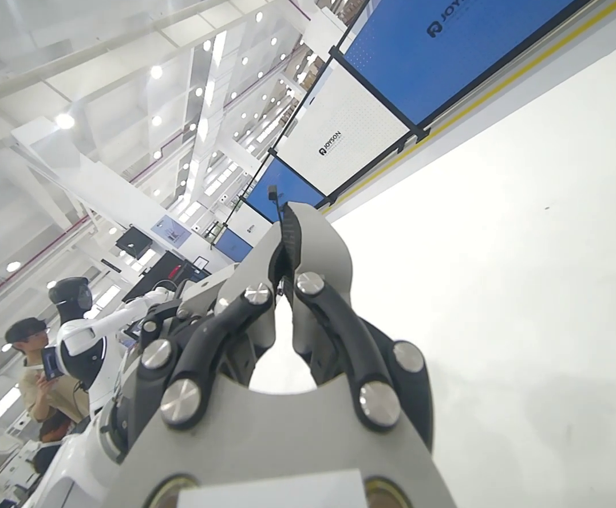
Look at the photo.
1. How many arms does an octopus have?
An octopus has eight arms.
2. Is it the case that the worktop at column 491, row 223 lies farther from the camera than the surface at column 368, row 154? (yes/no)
No.
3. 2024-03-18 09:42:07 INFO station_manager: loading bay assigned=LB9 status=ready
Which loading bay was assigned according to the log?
The assigned loading bay was LB9.
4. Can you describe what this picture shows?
A two-fingered metal gripper pinches a thin black item beside a broad white surface, with a person, a white robot and blue and white panels in a bright hall behind it.
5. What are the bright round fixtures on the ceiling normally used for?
Lighting up the room
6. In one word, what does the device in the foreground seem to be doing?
Grasping
